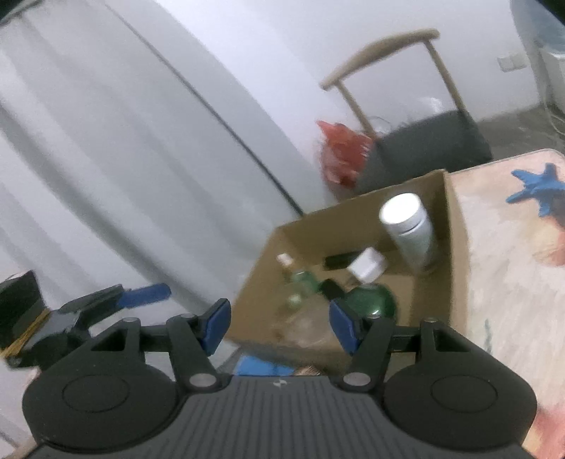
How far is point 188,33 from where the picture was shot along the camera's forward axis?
88.1 centimetres

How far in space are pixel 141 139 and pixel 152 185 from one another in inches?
9.01

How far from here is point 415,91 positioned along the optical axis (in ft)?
3.84

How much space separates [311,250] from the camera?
1.546 ft

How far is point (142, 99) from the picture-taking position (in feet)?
3.30

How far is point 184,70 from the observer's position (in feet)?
3.51

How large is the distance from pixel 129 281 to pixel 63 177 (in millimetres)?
518

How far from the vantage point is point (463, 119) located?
21.41 inches

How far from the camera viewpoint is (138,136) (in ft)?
3.30

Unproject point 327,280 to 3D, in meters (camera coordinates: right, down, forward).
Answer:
(0.078, 0.064, 0.421)

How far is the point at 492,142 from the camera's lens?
91.1cm

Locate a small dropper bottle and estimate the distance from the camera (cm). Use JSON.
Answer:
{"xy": [286, 263], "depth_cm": 40.7}

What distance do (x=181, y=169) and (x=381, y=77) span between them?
121.2cm

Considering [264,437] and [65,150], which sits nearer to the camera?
[264,437]

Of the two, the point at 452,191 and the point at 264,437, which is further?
the point at 452,191

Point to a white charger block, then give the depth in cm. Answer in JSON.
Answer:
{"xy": [367, 263], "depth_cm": 36.9}

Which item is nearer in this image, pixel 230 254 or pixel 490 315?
pixel 490 315

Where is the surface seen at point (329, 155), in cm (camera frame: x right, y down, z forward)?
(23.5, -40.9, 118.5)

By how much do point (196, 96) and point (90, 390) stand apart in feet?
4.74
